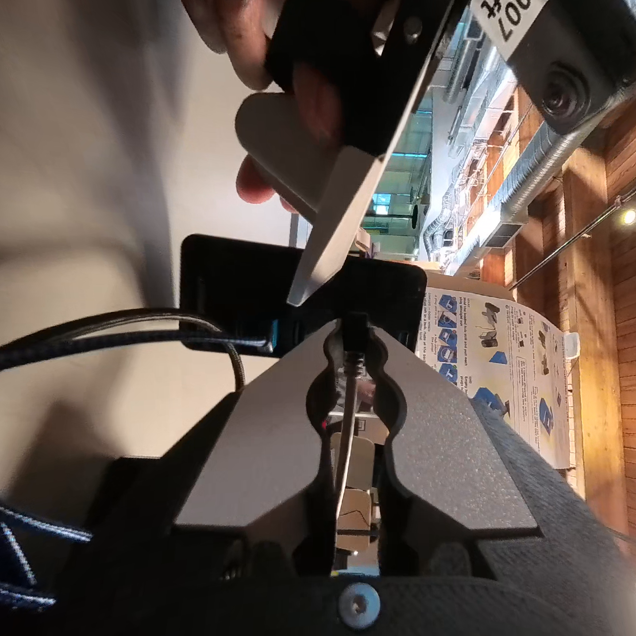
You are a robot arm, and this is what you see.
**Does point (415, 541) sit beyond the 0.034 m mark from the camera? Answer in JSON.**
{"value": true}

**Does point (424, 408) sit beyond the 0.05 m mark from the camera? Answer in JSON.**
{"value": true}

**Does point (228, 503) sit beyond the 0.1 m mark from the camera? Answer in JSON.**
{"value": false}

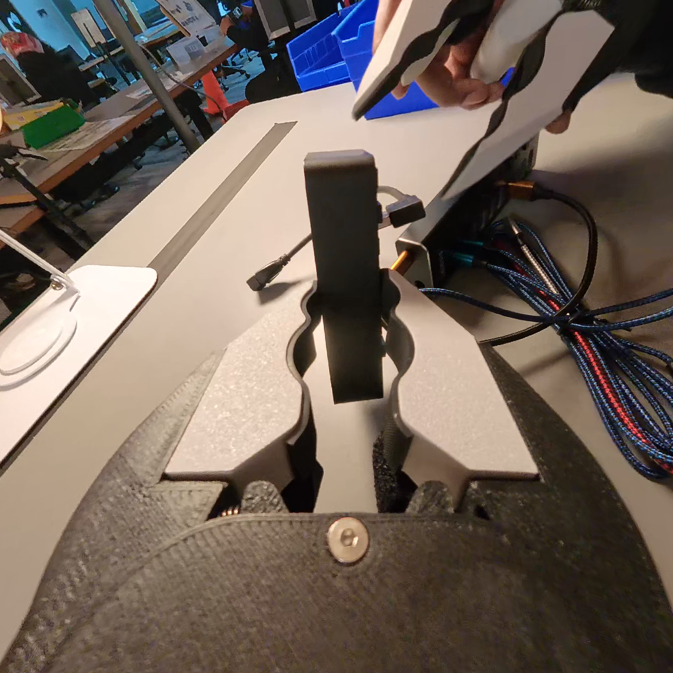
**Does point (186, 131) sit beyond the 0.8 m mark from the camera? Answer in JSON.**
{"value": false}

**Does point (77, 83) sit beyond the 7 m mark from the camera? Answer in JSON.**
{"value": false}

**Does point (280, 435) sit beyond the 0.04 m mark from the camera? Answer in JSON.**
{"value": true}

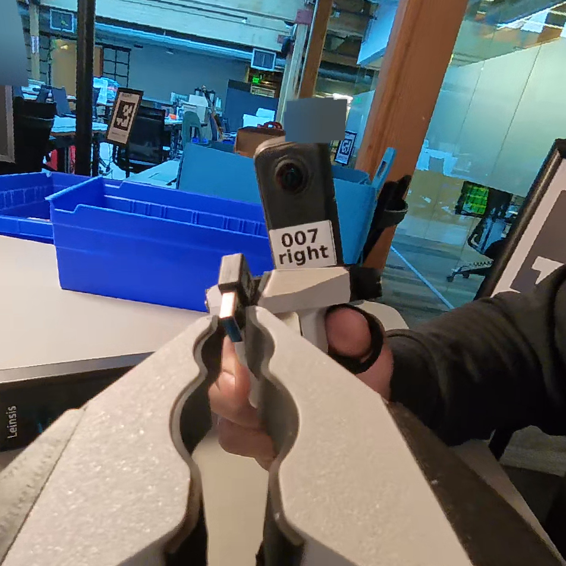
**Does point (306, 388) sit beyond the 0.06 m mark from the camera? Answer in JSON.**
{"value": true}

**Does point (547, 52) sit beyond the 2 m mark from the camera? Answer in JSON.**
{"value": true}

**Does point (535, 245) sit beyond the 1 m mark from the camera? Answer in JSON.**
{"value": false}

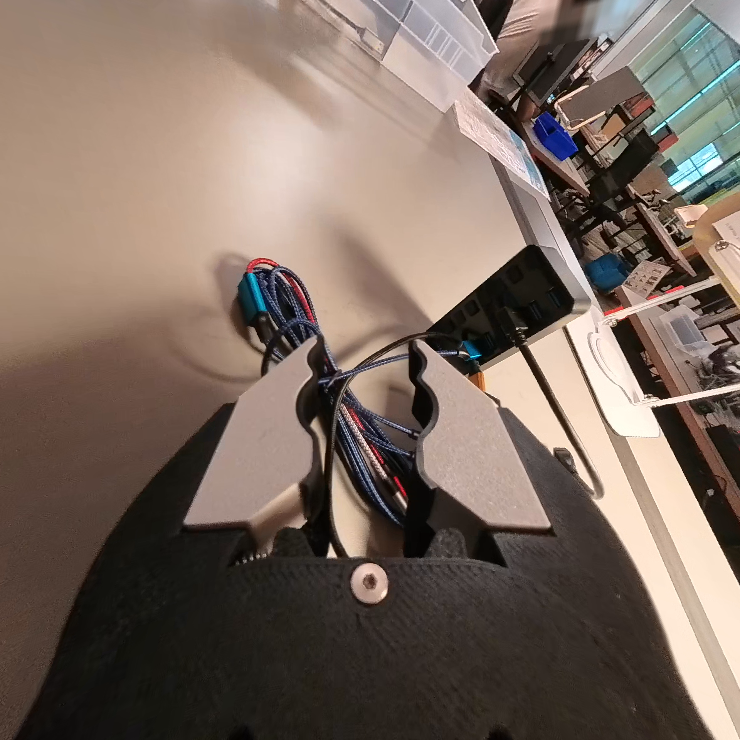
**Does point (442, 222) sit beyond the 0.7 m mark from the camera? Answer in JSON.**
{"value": false}

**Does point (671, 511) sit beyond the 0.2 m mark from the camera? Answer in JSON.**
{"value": true}

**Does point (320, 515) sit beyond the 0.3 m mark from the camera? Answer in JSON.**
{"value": false}

